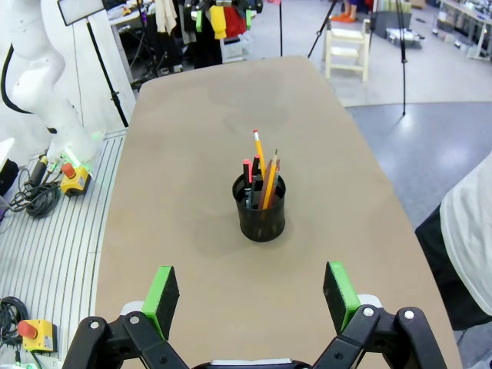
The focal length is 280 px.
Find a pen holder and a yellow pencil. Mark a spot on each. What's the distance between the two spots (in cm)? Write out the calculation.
Pen holder: pixel (262, 226), depth ≈ 44.5 cm
Yellow pencil: pixel (274, 161), depth ≈ 42.5 cm
Offset in the image plane ≈ 10.2 cm
Depth offset = 44.5 − 42.5 = 2.0 cm
Straight-line distance = √(offset in the image plane² + depth offset²) = √(10.2² + 2.0²) = 10.4 cm
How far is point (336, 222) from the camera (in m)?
0.489
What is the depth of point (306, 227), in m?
0.490
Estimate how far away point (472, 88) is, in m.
2.449
